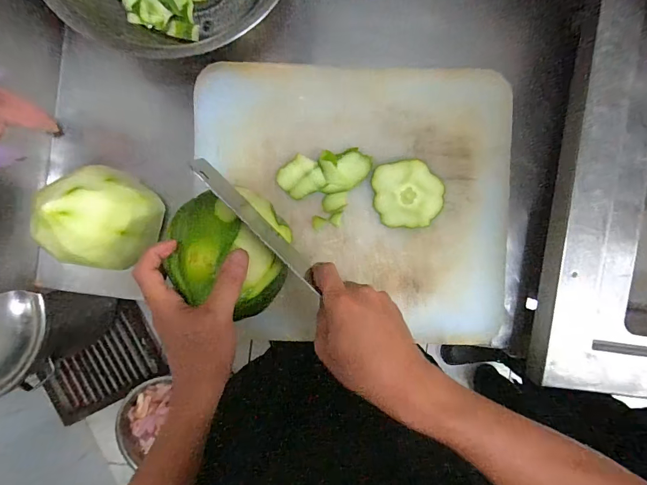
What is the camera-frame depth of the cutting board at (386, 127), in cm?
45.9
